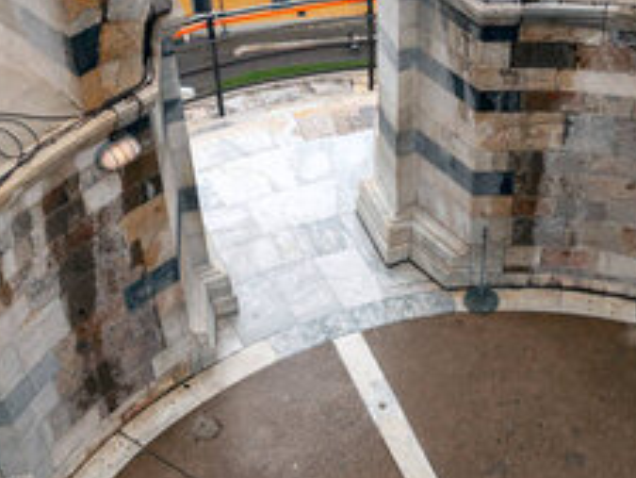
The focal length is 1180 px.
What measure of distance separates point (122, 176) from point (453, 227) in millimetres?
5597

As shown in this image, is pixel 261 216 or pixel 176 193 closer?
pixel 176 193

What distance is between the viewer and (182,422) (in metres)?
16.2

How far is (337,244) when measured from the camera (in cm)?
1882

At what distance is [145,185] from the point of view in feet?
46.4

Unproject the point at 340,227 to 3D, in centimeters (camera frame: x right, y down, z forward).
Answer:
(38, -17, 1910)

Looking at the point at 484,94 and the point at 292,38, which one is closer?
the point at 484,94

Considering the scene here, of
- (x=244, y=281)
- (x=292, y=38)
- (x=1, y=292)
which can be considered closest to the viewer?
(x=1, y=292)

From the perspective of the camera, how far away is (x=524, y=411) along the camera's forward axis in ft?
52.5

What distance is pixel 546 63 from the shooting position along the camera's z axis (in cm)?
1510

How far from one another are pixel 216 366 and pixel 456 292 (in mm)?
3798

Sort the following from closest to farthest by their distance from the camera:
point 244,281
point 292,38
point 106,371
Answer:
point 106,371 → point 244,281 → point 292,38

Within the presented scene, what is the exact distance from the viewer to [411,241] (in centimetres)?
1818

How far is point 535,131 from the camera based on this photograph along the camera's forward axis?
15.9 meters

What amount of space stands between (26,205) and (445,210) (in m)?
6.76

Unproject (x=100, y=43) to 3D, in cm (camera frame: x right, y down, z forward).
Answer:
(-221, -199, 1257)

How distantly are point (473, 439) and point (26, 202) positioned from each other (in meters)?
6.68

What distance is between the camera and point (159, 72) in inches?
549

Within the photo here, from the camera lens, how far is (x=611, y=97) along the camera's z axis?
15232 millimetres

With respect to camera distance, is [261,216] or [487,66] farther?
[261,216]

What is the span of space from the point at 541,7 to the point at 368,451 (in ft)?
20.1

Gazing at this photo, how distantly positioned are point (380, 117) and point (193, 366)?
461 centimetres

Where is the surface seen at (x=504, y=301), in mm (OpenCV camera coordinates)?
(2821, 939, 17646)
